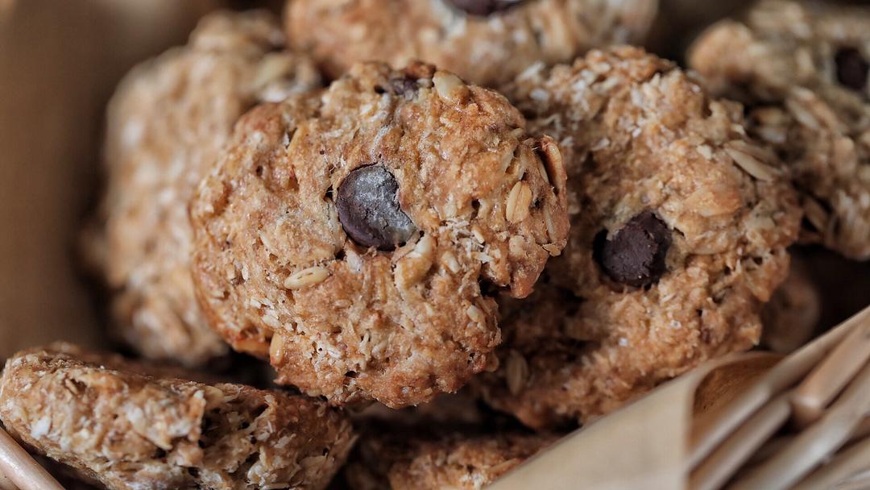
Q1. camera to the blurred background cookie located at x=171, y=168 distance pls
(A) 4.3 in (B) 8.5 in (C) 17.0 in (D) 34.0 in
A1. B

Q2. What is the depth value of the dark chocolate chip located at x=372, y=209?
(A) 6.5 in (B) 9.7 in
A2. A

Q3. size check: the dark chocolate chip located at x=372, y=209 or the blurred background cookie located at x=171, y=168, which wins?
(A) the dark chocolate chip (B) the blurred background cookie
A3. B

